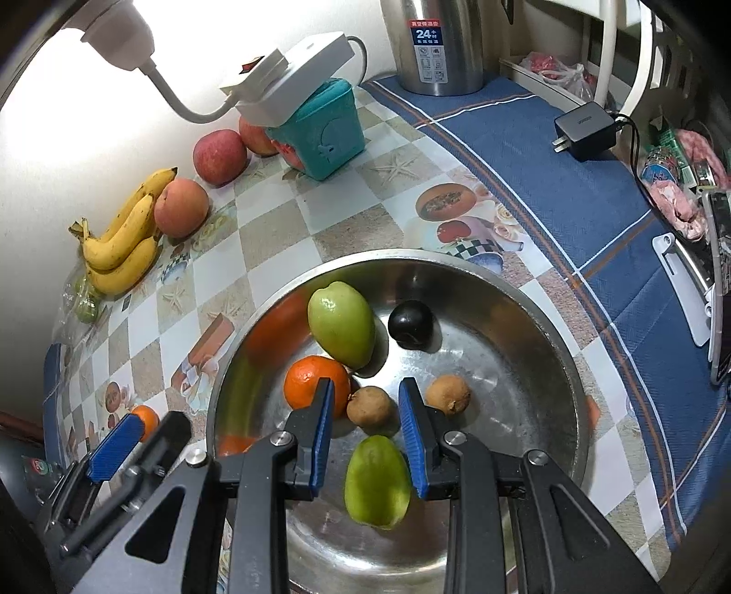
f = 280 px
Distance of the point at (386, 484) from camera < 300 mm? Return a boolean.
True
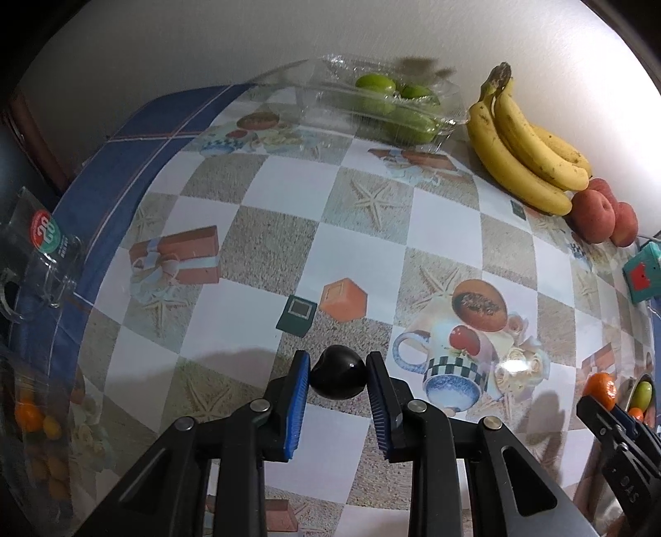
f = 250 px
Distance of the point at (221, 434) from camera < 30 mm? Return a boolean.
False
